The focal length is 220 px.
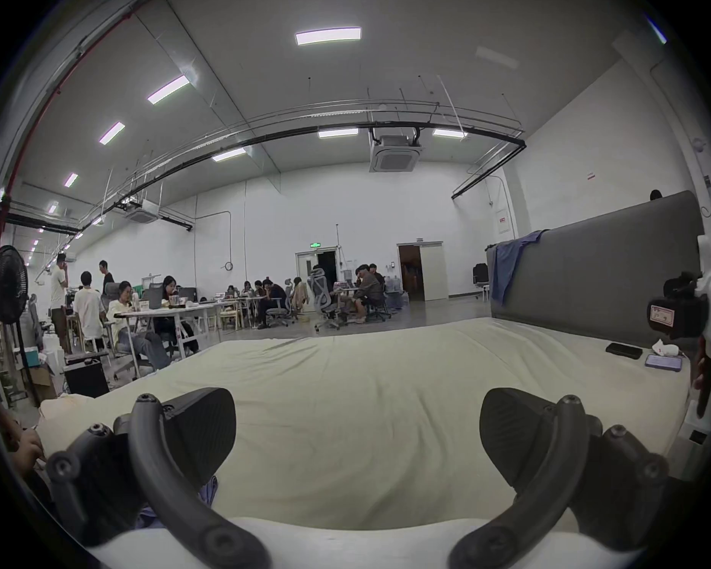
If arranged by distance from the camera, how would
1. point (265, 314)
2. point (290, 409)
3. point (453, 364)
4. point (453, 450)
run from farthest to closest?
point (265, 314)
point (453, 364)
point (290, 409)
point (453, 450)

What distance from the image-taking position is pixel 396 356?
912 mm

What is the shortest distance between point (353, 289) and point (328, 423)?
4.097m

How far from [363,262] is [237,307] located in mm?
4257

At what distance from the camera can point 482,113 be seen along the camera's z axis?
12.449ft

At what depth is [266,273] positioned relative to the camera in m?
7.289

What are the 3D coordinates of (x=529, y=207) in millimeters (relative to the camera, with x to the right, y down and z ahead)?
(6221, -2734, 5789)

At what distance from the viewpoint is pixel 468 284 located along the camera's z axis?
7.392 m

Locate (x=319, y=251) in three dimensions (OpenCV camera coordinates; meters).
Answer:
(-1.227, -1.136, 7.313)

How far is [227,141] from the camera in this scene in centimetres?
441.1

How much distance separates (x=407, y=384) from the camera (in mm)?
637

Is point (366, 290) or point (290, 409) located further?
point (366, 290)

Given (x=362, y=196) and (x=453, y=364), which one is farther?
(x=362, y=196)

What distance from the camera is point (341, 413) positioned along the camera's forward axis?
501mm

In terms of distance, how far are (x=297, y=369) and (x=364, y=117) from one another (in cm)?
604.4

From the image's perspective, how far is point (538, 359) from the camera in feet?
1.873

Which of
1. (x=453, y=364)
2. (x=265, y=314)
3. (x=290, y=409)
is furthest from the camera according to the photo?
(x=265, y=314)

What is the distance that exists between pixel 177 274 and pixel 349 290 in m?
7.893

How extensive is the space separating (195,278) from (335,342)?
8.696 m

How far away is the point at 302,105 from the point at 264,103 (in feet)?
2.988

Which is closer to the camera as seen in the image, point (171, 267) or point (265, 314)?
point (265, 314)

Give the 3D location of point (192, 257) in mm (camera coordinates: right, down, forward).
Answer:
(-6659, -1109, 7193)

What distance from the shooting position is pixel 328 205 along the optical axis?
732.1 cm
